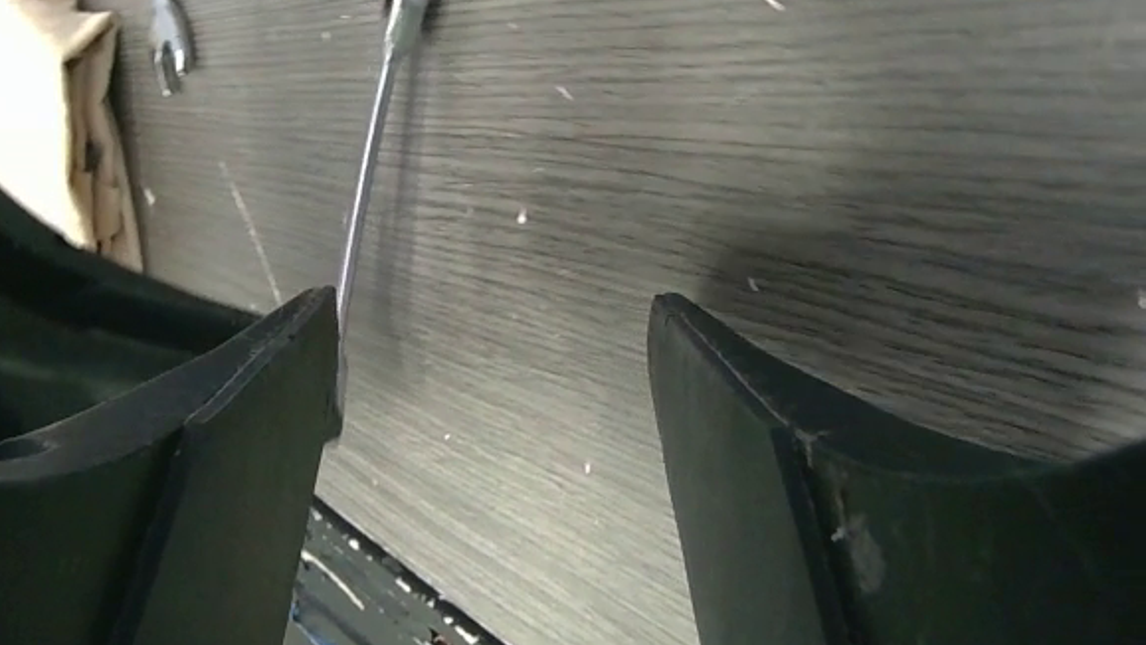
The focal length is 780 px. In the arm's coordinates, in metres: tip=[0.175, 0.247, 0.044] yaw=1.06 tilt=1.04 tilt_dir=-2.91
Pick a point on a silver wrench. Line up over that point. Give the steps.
Silver wrench: pixel (171, 34)
Where the gripper would land: (601, 280)
Gap right in the picture ≈ -0.222 m
Gap up in the picture ≈ 0.059 m
Picture right, in the arm's axes = (cos(yaw), sin(yaw)) = (cos(1.06), sin(1.06)) = (0.489, 0.872)
Picture up, in the arm's axes = (-sin(yaw), cos(yaw)) = (-0.872, 0.489)
Move = gap right × picture right + gap up × picture up = -0.222 × (0.489, 0.872) + 0.059 × (-0.872, 0.489) = (-0.160, -0.165) m
New position = tip + move = (0.175, 0.247) + (-0.160, -0.165) = (0.015, 0.082) m
Length of the move = √((-0.160)² + (-0.165)²) = 0.230 m
Lined up already (within 0.02 m)? 0.230 ≥ 0.02, so no
